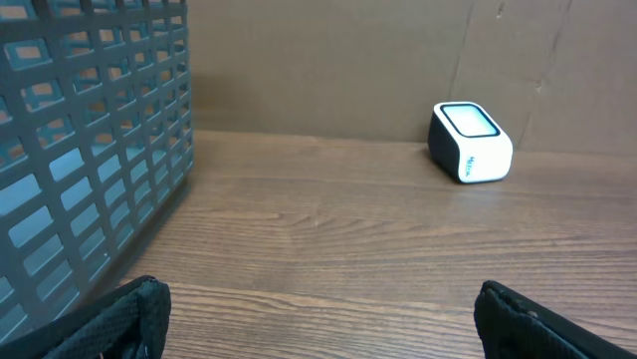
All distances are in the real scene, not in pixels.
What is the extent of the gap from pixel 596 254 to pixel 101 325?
0.460m

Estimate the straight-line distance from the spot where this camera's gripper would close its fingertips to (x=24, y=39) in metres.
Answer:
0.204

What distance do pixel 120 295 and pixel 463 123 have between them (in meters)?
0.506

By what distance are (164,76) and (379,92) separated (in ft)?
1.214

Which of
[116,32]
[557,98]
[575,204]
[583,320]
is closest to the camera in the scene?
[116,32]

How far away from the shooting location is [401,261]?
0.342 metres

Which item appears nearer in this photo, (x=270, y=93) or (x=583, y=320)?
(x=583, y=320)

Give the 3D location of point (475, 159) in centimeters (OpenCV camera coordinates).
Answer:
(22.4, -3.1, 46.3)

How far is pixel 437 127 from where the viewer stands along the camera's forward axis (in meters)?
0.511

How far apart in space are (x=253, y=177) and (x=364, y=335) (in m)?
0.292

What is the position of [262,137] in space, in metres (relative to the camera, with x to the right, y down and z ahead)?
(-0.109, -0.083, 0.622)

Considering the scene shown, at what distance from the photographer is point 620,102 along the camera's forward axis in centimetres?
54.5

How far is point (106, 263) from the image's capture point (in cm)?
26.8

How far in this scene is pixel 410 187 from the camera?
1.548ft

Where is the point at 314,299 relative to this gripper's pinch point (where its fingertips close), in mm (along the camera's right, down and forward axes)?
(-4, 76, 202)

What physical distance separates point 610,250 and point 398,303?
0.882ft

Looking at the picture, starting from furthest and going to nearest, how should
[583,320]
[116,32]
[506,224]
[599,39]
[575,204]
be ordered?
[599,39], [575,204], [506,224], [583,320], [116,32]

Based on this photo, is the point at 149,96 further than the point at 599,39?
No

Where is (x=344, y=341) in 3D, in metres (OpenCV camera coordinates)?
(0.021, 0.131, 0.262)

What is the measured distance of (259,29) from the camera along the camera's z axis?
55.7 centimetres

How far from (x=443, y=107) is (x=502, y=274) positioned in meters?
0.286

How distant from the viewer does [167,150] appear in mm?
350

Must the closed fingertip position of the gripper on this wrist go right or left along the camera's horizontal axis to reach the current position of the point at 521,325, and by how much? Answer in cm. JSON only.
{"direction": "right", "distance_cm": 4.8}

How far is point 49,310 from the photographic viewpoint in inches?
8.37

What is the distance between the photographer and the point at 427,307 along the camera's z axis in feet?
0.961

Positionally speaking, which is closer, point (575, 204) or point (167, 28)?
point (167, 28)

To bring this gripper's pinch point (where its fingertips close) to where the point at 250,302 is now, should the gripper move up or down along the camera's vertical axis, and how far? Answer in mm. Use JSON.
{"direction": "down", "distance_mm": 77}
